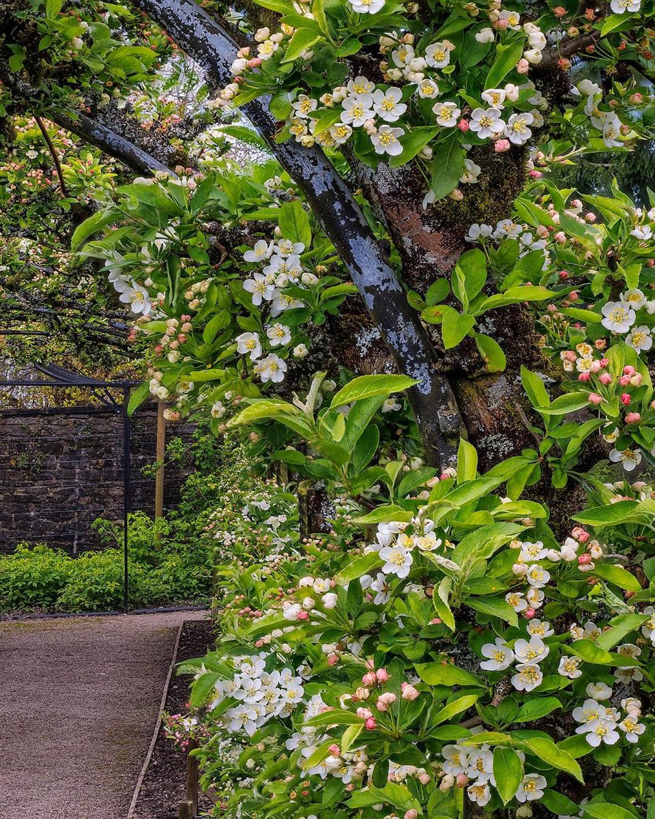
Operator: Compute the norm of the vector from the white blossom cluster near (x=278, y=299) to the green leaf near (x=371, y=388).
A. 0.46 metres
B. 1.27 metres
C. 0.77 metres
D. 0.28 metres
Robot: D.
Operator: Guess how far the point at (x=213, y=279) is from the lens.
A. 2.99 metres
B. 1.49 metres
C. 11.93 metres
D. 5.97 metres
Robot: B.
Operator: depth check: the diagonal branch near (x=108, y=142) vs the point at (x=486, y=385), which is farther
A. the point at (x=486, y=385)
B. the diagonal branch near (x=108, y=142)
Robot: B.
